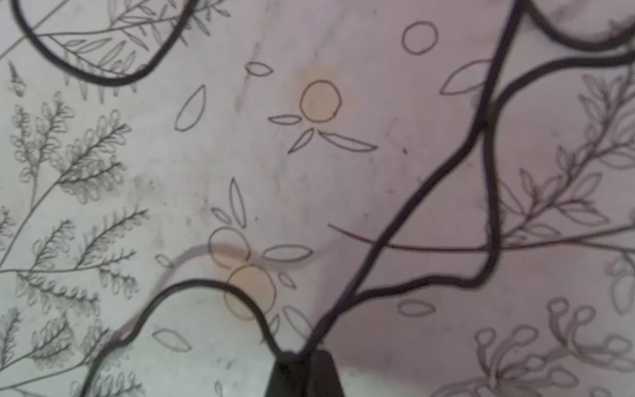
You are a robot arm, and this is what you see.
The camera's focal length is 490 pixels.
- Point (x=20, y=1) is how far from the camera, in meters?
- 0.113 meters.
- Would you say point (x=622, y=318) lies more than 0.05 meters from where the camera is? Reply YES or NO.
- YES.
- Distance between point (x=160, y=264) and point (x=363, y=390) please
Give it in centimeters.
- 5.1 centimeters.
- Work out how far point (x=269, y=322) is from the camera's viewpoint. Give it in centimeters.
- 11.3 centimeters.
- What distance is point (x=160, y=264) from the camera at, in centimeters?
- 11.8 centimeters.
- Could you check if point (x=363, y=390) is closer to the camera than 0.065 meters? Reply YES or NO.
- NO.
